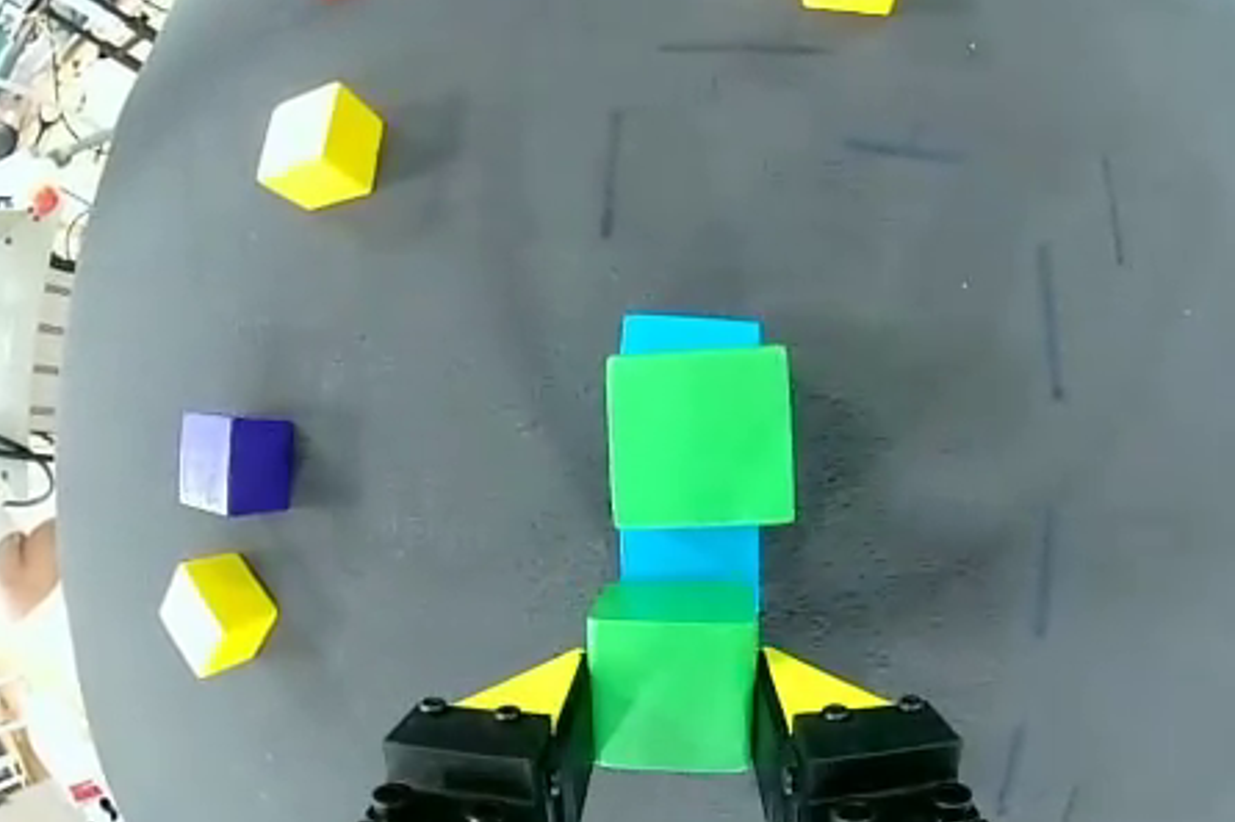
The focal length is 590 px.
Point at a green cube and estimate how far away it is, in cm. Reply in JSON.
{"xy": [696, 416], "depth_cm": 9.4}
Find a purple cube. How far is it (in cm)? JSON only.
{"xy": [236, 463], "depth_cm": 13.6}
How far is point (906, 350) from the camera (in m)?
0.147
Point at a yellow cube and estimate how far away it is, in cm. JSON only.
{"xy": [322, 145], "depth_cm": 13.2}
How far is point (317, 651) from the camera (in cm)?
16.2
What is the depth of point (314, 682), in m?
0.162
